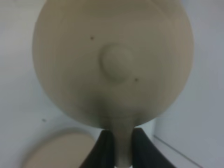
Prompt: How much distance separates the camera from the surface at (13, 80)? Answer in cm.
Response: Approximately 19.2 cm

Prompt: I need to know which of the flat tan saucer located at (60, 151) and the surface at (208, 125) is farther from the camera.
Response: The surface at (208, 125)

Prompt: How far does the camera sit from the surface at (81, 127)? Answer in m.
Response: Approximately 0.280 m

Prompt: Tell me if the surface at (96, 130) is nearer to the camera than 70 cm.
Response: Yes

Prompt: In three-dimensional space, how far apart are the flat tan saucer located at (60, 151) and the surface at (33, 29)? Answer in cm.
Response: Approximately 15.1 cm

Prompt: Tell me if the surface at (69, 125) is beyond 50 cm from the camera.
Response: No

